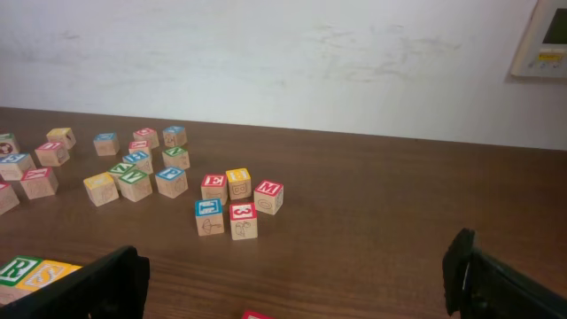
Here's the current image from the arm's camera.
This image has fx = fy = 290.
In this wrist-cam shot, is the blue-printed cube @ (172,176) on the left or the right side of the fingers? Left
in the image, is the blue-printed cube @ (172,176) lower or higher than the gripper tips Higher
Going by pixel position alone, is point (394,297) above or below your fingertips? Below
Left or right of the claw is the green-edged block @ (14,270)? Left
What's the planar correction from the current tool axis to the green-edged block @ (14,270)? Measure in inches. Left: 9.5 inches / down: 5.1 inches
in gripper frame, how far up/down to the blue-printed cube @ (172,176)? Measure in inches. Down: 4.7 inches
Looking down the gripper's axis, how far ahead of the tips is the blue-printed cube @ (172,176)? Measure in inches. 11.1 inches
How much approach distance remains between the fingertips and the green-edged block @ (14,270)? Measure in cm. 12.0 centimeters
